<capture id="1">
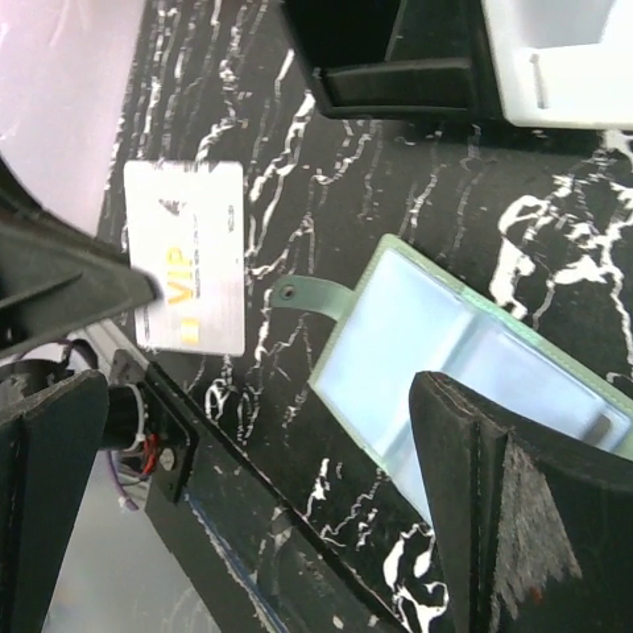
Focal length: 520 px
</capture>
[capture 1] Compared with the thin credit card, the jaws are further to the right in the image.
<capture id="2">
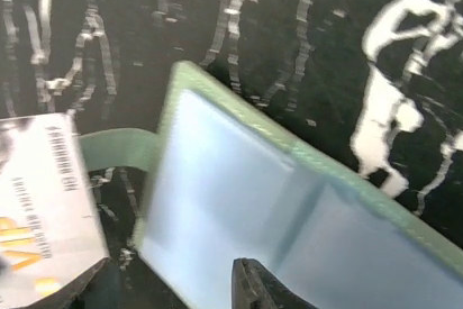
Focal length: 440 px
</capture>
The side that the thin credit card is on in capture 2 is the left.
